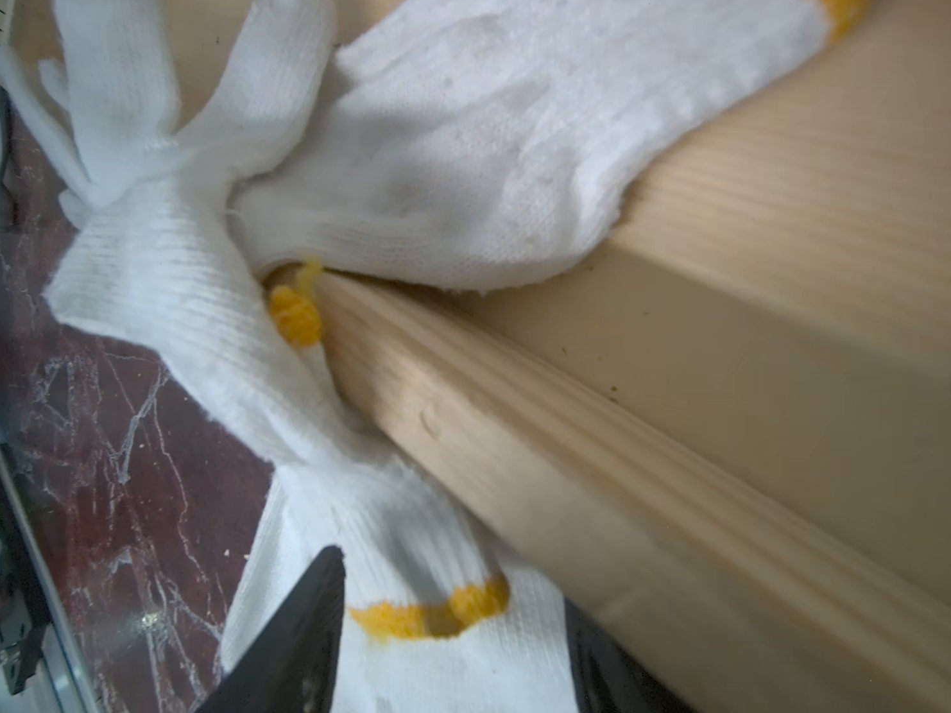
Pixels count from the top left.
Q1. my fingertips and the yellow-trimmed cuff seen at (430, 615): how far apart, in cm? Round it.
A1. 1cm.

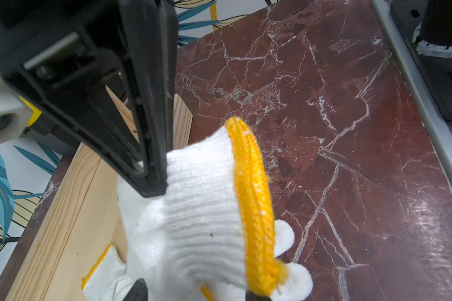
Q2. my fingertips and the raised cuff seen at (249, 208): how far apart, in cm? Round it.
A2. 5cm.

